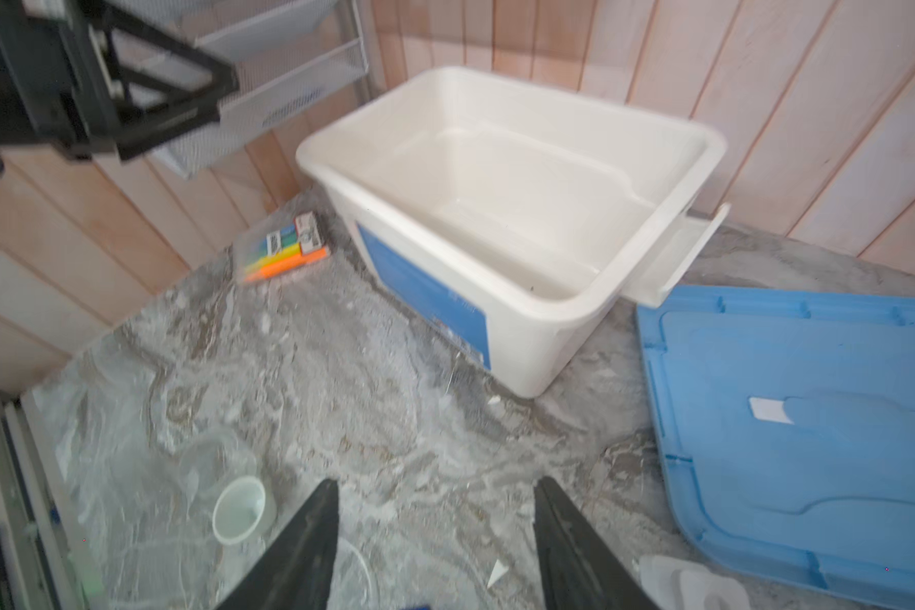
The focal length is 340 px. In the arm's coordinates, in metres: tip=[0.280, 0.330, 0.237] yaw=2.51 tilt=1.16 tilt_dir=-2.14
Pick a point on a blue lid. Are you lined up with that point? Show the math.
Blue lid: pixel (798, 384)
Spot straight below the gripper: (473, 565)
Error right in the picture ~ 0.306 m
Error up in the picture ~ 0.119 m
Picture right, in the arm's axes = (cos(yaw), sin(yaw)) = (cos(2.51), sin(2.51)) = (-0.807, 0.590)
Picture up, in the arm's axes = (-sin(yaw), cos(yaw)) = (-0.590, -0.807)
Move = error right * picture right + error up * picture up = 0.306 * (-0.807, 0.590) + 0.119 * (-0.590, -0.807) = (-0.317, 0.085) m
Target = tip + move = (0.280, 0.330) + (-0.317, 0.085) = (-0.037, 0.415) m
Distance to move = sqrt((-0.317)**2 + 0.085**2) = 0.328 m
Lined up (within 0.02 m)? 0.328 >= 0.02, so no
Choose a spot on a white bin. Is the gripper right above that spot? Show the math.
White bin: pixel (512, 195)
Spot straight below the gripper: (473, 565)
Error right in the picture ~ 0.084 m
Error up in the picture ~ 0.370 m
Picture right, in the arm's axes = (cos(yaw), sin(yaw)) = (cos(2.51), sin(2.51)) = (-0.807, 0.590)
Picture up, in the arm's axes = (-sin(yaw), cos(yaw)) = (-0.590, -0.807)
Move = error right * picture right + error up * picture up = 0.084 * (-0.807, 0.590) + 0.370 * (-0.590, -0.807) = (-0.286, -0.249) m
Target = tip + move = (0.280, 0.330) + (-0.286, -0.249) = (-0.006, 0.081) m
Distance to move = sqrt((-0.286)**2 + (-0.249)**2) = 0.379 m
Lined up (within 0.02 m)? 0.379 >= 0.02, so no
